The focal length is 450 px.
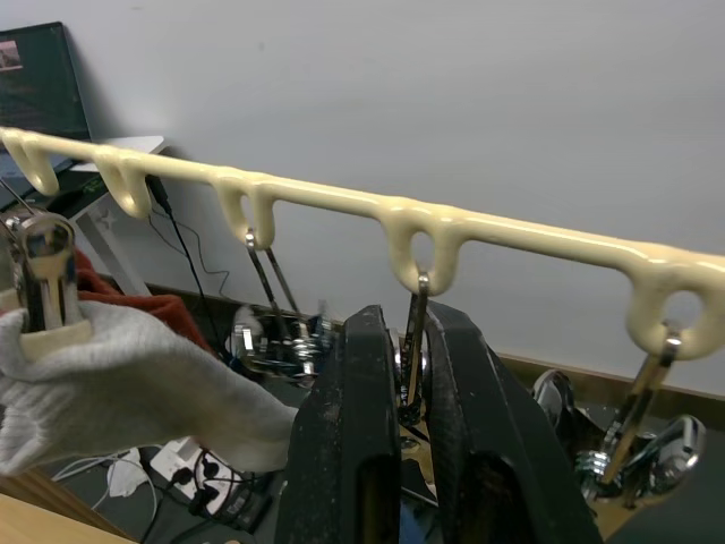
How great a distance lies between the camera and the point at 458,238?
0.09m

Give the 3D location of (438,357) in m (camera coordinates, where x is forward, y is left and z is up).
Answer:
(0.079, -0.013, -0.016)

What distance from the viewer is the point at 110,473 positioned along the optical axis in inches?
42.83

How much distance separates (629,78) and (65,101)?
108.8 cm

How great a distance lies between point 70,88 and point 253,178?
43.38 inches

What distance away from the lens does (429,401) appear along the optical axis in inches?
3.22

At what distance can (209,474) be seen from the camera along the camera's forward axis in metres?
1.03

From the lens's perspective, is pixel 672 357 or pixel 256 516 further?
pixel 256 516

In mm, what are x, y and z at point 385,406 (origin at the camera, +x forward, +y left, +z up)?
(65, -3, -20)

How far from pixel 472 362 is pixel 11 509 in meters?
0.45

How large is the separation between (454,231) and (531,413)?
37 mm

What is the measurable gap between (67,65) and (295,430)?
1.16 m

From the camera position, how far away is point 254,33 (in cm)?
78.1

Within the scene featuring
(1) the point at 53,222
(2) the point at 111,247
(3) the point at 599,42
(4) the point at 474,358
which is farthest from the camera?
(2) the point at 111,247

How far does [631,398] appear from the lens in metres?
0.08

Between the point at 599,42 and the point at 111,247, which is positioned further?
the point at 111,247

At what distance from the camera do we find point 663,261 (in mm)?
79

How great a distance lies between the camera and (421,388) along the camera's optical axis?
0.282 ft

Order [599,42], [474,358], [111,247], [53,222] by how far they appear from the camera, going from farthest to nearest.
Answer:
1. [111,247]
2. [599,42]
3. [53,222]
4. [474,358]

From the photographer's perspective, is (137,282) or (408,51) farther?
(137,282)

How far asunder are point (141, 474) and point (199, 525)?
22.1 cm

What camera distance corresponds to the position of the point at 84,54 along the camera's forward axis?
0.94 m

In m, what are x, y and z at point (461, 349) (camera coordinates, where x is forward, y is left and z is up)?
(0.077, -0.017, -0.014)
